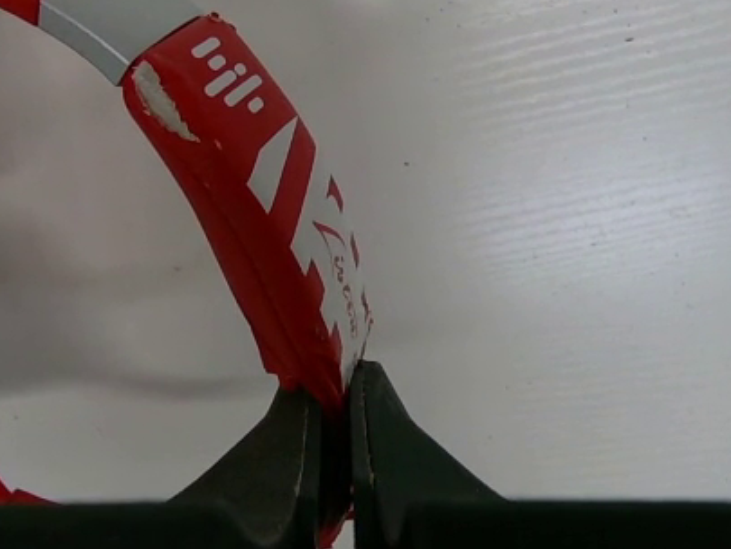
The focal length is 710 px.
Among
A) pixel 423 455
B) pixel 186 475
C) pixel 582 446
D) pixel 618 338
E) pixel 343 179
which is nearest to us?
pixel 423 455

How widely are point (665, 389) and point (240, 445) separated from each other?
207 mm

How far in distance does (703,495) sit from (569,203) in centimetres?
14.1

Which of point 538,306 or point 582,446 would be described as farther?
point 582,446

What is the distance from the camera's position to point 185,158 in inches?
3.90

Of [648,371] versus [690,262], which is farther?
[648,371]

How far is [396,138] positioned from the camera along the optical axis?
222 mm

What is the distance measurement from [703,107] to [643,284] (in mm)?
61

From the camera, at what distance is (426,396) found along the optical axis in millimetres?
268

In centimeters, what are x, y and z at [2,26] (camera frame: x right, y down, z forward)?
(-11.1, -7.6, 21.3)

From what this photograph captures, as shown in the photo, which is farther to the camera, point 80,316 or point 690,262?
point 80,316

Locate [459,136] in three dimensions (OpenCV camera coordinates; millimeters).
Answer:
(29, -43, 220)

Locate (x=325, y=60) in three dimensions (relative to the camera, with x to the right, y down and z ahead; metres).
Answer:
(-0.012, -0.064, 0.212)

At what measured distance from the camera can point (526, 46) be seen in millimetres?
207

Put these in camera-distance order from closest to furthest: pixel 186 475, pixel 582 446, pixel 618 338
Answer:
pixel 618 338
pixel 582 446
pixel 186 475

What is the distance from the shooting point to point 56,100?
223 millimetres

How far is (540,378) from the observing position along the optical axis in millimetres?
261

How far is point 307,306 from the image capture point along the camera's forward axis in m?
0.110

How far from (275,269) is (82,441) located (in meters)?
0.223

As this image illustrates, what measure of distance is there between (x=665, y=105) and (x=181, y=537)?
0.702 ft

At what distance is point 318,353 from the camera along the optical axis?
11.4cm

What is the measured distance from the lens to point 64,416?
0.286 meters

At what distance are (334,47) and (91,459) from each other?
7.86 inches
